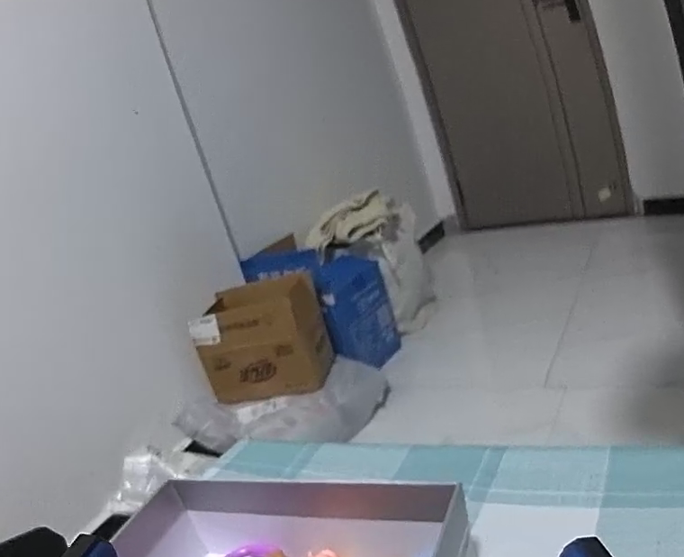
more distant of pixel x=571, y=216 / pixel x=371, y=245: pixel x=571, y=216
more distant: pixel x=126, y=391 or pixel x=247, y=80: pixel x=247, y=80
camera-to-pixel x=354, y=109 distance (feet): 6.8
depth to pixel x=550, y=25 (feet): 6.9
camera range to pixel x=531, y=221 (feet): 8.1
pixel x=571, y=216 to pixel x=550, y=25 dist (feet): 2.8
